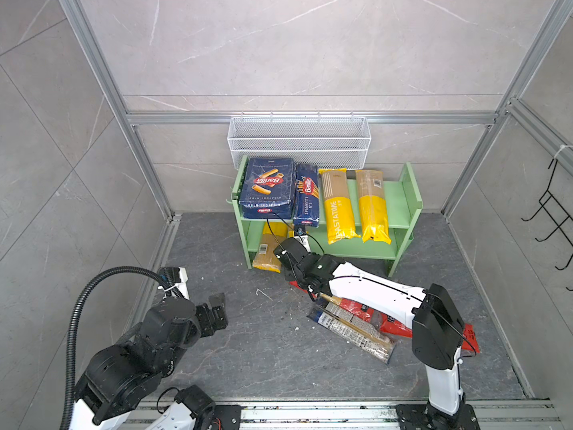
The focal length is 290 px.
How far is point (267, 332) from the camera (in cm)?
90.5
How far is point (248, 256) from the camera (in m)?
0.979
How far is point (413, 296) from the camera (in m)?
0.514
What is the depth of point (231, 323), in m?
0.923
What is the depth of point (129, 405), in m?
0.406
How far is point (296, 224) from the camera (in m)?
0.781
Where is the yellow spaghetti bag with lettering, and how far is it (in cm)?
(341, 223), 78.7 cm
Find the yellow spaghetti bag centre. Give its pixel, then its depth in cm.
(374, 217), 80.0 cm
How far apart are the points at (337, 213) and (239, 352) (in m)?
0.498
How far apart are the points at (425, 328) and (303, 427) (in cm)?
47.7
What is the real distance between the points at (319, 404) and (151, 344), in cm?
53.9
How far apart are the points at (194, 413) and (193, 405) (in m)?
0.019
